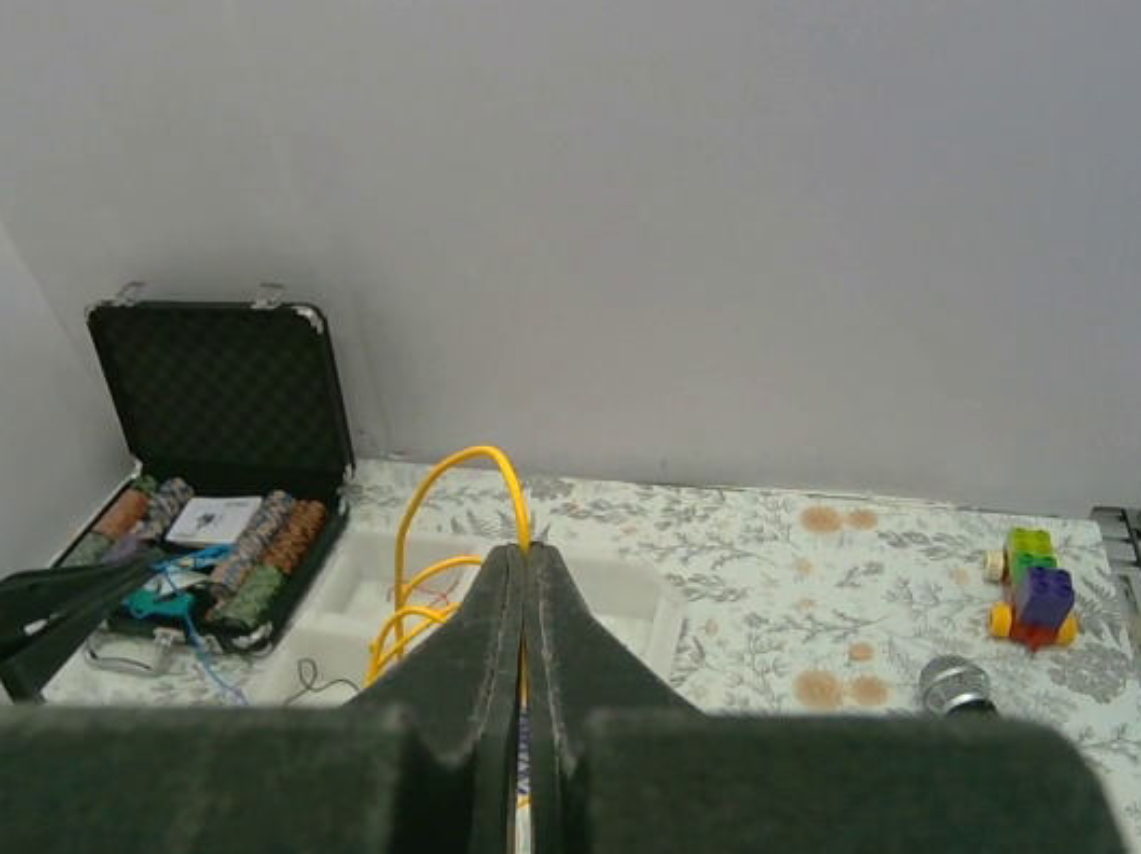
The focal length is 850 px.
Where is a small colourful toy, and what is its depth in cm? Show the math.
Pixel: (1034, 613)
Edge pixels: (1023, 530), (1037, 650)
Size in the image = √((1037 - 1023)² + (650 - 530)²) = 121 px
True size ≈ 10.4 cm
Distance = focal length · true size / size in the image = 850 · 10.4 / 121 = 73.1 cm
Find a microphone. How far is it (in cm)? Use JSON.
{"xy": [956, 689], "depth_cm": 64.4}
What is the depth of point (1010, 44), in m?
0.594
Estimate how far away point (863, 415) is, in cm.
82.3
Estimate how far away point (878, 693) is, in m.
0.698
